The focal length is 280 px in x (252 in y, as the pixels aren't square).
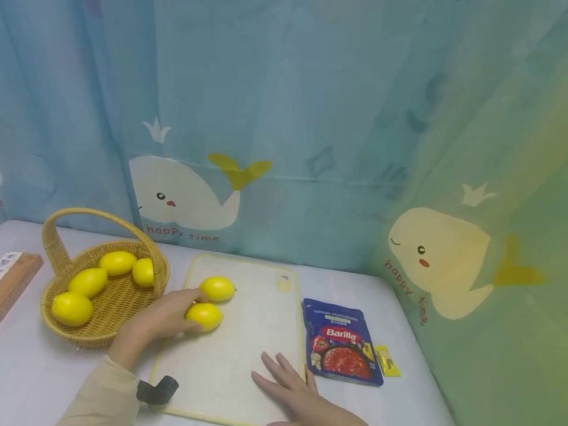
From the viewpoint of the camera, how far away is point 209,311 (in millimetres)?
521

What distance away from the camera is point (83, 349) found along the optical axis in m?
0.43

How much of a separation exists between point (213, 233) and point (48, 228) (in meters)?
0.34

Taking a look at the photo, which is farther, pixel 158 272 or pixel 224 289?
pixel 224 289

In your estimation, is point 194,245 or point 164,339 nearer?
point 164,339

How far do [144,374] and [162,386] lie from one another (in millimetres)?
85

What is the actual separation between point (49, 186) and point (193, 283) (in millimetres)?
426

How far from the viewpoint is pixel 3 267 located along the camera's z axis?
0.48m

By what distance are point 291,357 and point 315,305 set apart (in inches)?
5.66

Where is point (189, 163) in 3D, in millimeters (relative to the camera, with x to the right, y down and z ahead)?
(-174, -101, 498)

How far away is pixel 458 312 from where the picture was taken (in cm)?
58.3

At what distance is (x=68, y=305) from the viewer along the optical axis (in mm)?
424

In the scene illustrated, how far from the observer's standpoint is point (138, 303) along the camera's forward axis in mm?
526

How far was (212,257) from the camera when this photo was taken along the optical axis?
2.287ft

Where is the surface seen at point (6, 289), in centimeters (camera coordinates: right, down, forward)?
(-52.2, 16.2, 44.9)

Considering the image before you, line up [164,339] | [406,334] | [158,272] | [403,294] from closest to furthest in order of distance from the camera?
[158,272]
[164,339]
[406,334]
[403,294]

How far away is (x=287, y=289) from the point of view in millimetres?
666

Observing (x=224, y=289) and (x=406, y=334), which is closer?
(x=224, y=289)

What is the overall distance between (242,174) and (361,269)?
48.4 centimetres

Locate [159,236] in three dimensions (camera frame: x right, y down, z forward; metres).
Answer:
(-0.311, 0.066, 0.667)

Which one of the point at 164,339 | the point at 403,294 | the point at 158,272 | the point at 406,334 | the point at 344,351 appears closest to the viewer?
the point at 158,272

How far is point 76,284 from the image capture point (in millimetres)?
477

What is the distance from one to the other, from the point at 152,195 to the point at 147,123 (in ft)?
0.60
